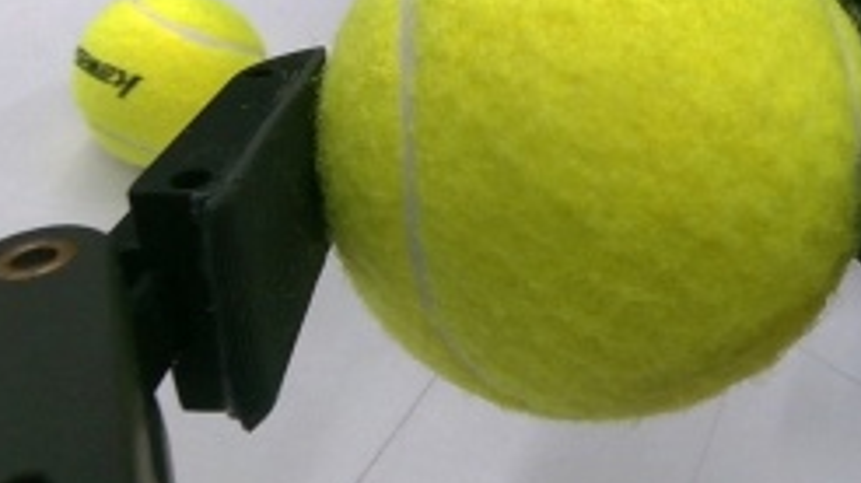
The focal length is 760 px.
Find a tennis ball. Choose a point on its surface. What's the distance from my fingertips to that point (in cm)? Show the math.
Where the fingertips would meet: at (572, 135), depth ≈ 10.8 cm
Tennis ball: at (169, 40), depth ≈ 25.2 cm
Forward = object depth - fingertip depth = 25.2 - 10.8 = 14.4 cm
Right of the fingertips ≈ -12.7 cm
Down from the fingertips ≈ -3.8 cm
Total distance = √(forward² + right² + down²) = √(14.4² + (-12.7)² + (-3.8)²) = 19.6 cm
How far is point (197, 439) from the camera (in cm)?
22.6
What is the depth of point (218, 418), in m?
0.232
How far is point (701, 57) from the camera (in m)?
0.064
